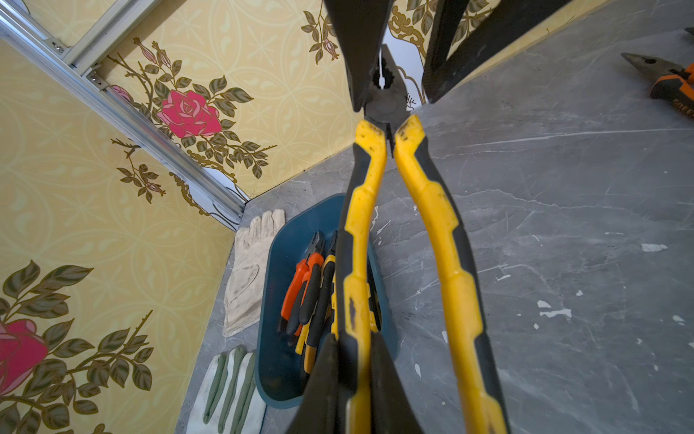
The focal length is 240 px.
Who is nearer to the camera, the spot at [188, 146] or the spot at [568, 31]?
Answer: the spot at [568, 31]
Who is nearer to the camera, the spot at [496, 208] or the spot at [167, 351]?
Answer: the spot at [496, 208]
Who is nearer to the camera, the spot at [388, 248] or the spot at [184, 170]?
Answer: the spot at [388, 248]
Compute the depth of the spot at [512, 145] in camera coordinates. I need it in cm.
Answer: roughly 35.2 centimeters
What distance is there between the spot at [188, 146] and the spot at [184, 170], in cm?
Answer: roughly 5.7 centimeters
